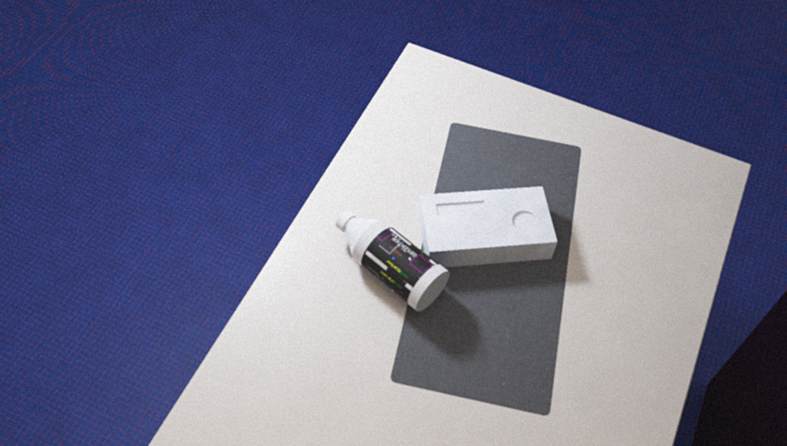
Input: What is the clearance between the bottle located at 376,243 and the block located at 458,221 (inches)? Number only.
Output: 0.2
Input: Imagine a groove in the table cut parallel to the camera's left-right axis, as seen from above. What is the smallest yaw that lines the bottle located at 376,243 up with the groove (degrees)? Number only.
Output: 43
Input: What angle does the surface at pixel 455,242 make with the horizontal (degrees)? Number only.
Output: 0
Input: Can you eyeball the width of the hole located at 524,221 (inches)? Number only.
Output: 1.5
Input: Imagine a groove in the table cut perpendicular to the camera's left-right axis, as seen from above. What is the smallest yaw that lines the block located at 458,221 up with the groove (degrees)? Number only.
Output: 80
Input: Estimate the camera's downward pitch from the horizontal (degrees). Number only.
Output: 56
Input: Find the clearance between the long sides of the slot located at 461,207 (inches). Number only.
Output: 0.8
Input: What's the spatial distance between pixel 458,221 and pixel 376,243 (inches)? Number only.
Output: 5.2
